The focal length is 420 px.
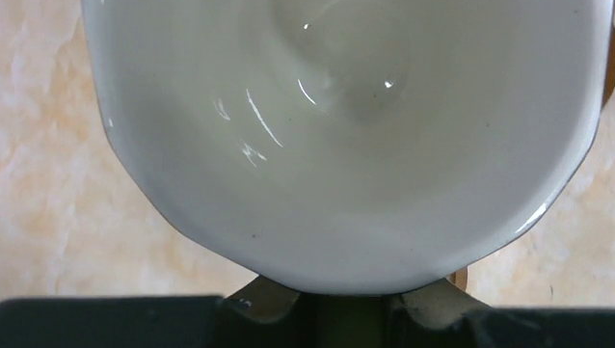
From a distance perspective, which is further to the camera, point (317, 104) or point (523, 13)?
point (317, 104)

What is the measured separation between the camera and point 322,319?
9.2cm

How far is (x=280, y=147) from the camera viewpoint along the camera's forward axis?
0.292 feet

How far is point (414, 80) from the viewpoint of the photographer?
89mm

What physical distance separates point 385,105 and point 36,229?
34.3 cm

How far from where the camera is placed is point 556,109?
0.066m

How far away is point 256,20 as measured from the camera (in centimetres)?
9.0

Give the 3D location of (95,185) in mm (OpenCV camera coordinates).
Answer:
(-158, 9, 332)

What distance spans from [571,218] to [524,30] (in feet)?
0.918

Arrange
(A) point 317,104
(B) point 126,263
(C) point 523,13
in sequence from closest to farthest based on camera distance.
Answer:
1. (C) point 523,13
2. (A) point 317,104
3. (B) point 126,263

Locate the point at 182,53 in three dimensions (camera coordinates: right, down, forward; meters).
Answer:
(-0.023, -0.023, 0.081)

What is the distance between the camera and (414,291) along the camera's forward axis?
0.269 ft

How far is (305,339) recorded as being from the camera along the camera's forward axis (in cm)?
8.5

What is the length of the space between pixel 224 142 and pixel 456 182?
0.045 m

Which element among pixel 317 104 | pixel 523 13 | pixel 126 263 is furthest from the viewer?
pixel 126 263

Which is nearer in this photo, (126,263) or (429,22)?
(429,22)

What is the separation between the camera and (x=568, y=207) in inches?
11.43

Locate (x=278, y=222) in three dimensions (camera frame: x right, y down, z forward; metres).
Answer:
(-0.005, 0.009, 0.080)

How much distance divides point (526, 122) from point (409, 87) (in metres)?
0.028

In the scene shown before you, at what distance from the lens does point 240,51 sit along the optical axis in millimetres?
89

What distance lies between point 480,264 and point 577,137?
0.267m

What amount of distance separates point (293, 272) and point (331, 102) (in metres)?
0.040
